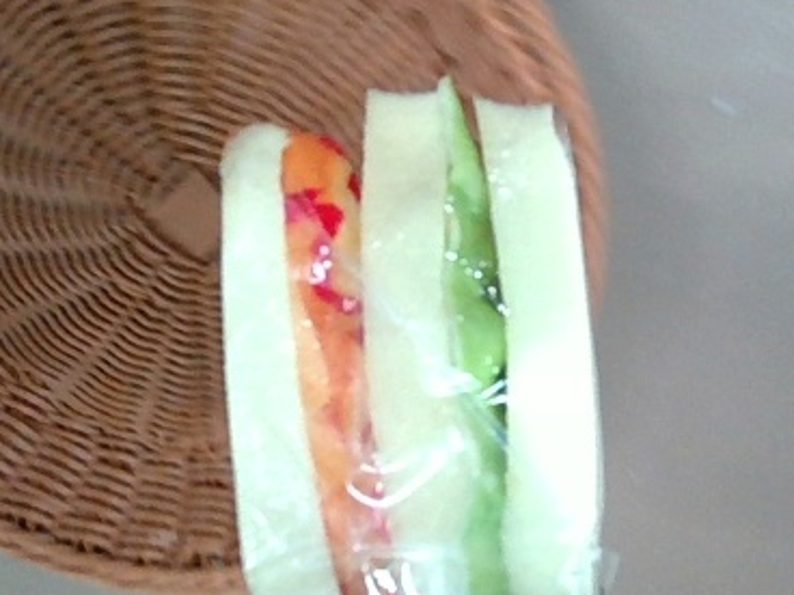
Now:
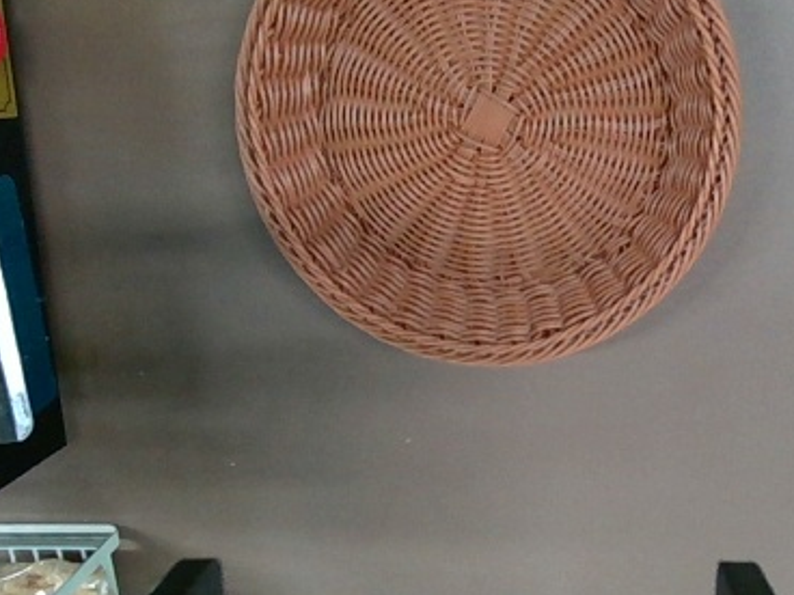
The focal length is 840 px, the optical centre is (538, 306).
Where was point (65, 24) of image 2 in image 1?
out of view
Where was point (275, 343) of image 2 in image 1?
out of view
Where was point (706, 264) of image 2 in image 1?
hidden
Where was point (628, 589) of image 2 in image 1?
out of view
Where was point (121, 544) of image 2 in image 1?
out of view
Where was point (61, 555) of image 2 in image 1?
out of view
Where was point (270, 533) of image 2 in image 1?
out of view
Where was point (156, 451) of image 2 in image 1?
out of view
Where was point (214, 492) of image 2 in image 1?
out of view
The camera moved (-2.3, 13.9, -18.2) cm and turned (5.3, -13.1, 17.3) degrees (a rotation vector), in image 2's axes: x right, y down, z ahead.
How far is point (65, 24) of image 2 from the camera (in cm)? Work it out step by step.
Same point in image 1: out of view, so can't triangulate
Estimated depth ≈ 53.0 cm
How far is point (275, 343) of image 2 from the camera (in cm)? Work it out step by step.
Same point in image 1: out of view, so can't triangulate
Estimated depth ≈ 58.5 cm
